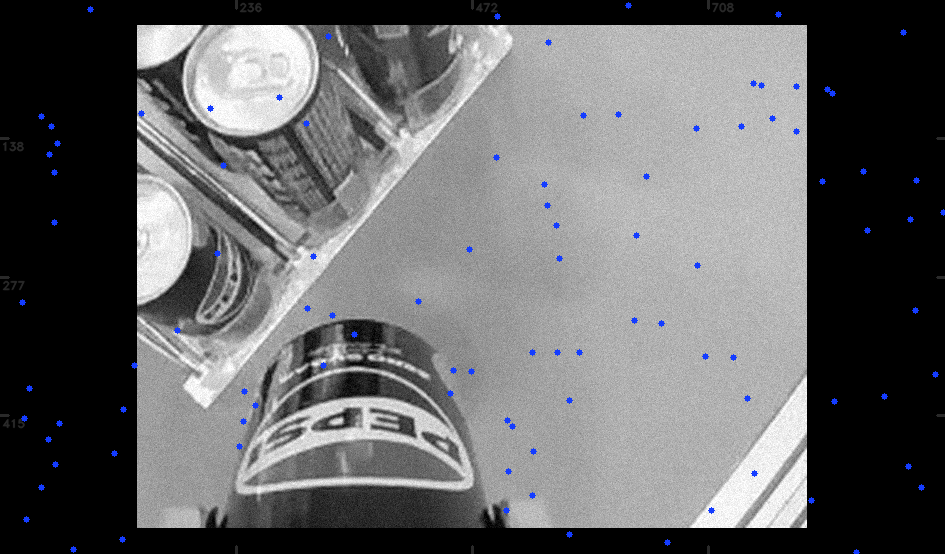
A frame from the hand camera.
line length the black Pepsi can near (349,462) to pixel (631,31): 0.382 meters.
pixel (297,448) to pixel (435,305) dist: 0.300 meters.
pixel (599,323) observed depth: 0.429 meters.
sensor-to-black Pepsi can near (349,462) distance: 0.126 meters.
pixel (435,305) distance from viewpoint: 0.433 meters.
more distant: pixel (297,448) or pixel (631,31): Pixel (631,31).
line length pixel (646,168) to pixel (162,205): 0.241 meters.
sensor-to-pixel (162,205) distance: 0.318 meters.
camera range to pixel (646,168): 0.443 meters.
